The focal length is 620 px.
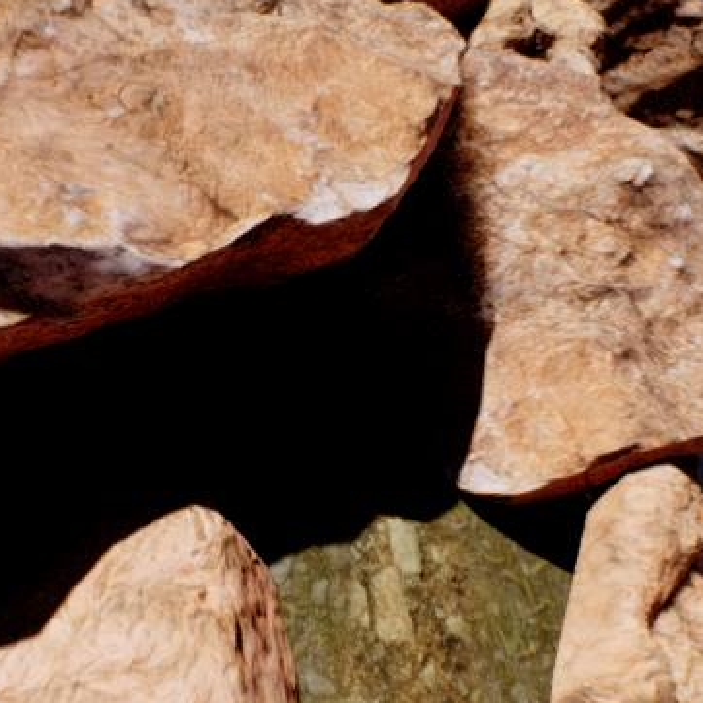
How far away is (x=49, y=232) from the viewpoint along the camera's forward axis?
1420cm

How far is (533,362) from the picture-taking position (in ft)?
94.3

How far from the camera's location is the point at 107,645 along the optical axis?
45.5 feet

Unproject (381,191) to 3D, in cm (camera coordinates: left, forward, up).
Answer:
(-85, 2121, 544)

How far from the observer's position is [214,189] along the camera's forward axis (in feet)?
60.2

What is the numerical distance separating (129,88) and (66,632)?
17.1 m

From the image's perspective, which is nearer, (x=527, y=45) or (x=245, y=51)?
(x=245, y=51)

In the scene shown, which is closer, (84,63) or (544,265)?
(84,63)

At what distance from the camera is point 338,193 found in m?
20.5

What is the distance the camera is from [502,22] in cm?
4794

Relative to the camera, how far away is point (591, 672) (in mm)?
22249

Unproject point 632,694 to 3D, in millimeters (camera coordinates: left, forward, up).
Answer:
(-8516, 21417, -10699)

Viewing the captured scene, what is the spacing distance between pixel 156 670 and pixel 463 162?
1285 inches

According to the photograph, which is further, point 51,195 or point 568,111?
point 568,111

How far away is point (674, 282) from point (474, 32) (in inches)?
1039

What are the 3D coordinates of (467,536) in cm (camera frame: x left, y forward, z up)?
(-420, 2517, -710)

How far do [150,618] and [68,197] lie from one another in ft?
35.3

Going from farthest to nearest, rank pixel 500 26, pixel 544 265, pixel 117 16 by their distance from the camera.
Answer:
pixel 500 26, pixel 544 265, pixel 117 16

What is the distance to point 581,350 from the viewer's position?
2889 cm

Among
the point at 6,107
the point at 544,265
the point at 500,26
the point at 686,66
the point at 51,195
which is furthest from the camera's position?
the point at 686,66

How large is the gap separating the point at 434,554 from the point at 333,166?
47.4 feet

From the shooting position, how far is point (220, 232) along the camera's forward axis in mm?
17565

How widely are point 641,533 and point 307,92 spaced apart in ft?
65.6
